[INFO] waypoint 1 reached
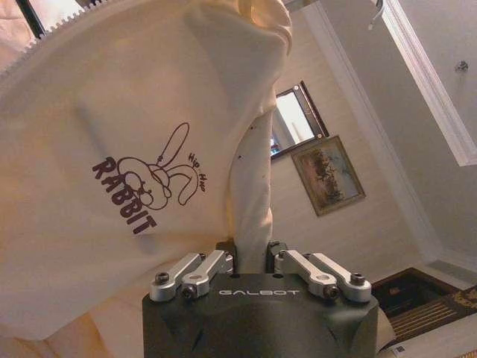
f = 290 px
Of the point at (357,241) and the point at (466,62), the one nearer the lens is the point at (466,62).
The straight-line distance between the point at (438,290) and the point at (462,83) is 1.90m.
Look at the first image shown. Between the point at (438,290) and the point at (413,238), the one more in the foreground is the point at (438,290).
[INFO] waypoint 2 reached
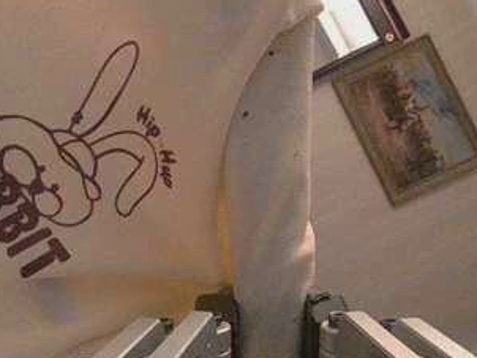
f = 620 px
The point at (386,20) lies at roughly 3.52m from the camera.
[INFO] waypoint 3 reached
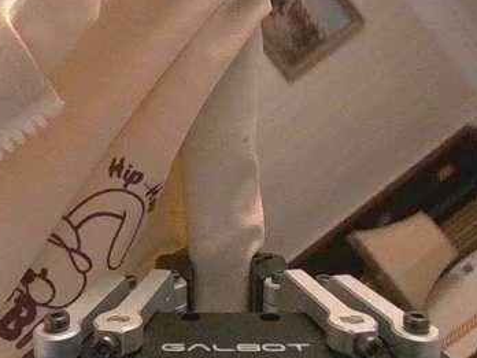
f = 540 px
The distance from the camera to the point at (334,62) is 3.55m.
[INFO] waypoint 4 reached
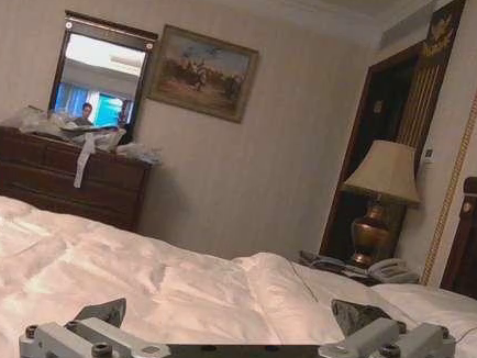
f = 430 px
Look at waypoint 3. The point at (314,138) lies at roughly 3.65m from the camera.
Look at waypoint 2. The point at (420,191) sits 3.59m from the camera.
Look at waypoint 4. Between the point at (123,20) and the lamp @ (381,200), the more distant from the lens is the point at (123,20).
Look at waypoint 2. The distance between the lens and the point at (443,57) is 3.57m.
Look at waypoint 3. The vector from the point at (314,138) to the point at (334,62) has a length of 0.51m.
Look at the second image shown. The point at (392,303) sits 3.59m from the camera.
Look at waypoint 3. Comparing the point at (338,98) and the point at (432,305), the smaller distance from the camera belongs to the point at (432,305).
